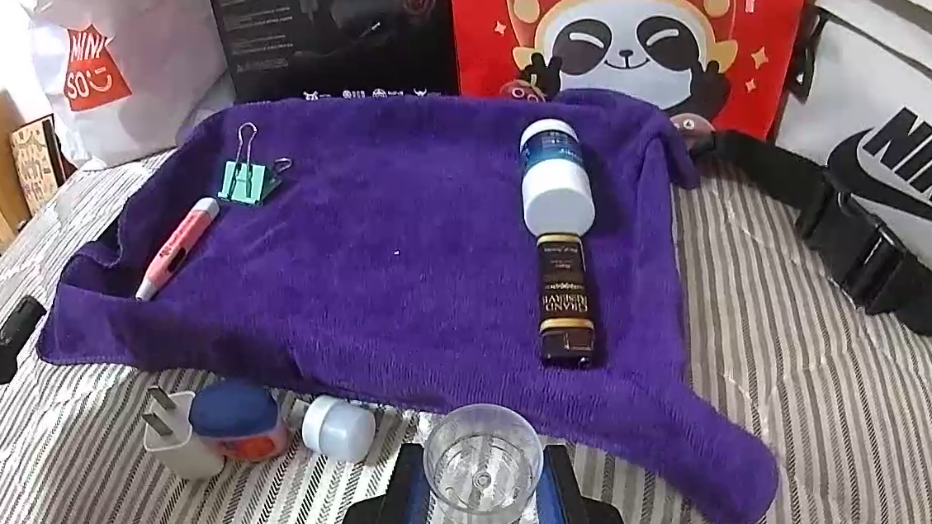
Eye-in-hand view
Say the depth of the small white bottle @ (x=556, y=188). From the lens, the small white bottle @ (x=556, y=188) is about 23.7 cm away.
Please work out how wide the small white bottle @ (x=556, y=188) is. The real width of the small white bottle @ (x=556, y=188) is roughly 3.3 cm.
